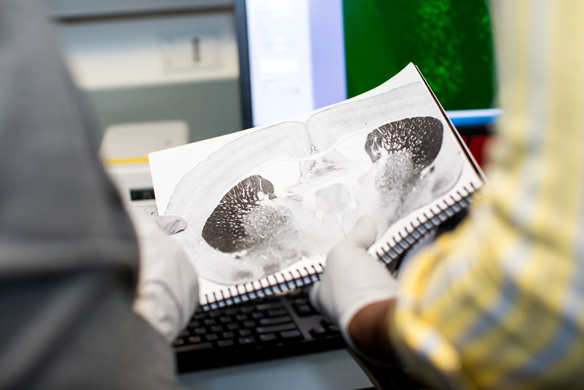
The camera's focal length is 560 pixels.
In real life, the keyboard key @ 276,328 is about 4 cm long.
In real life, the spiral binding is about 29 cm long.
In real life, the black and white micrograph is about 32 cm long.
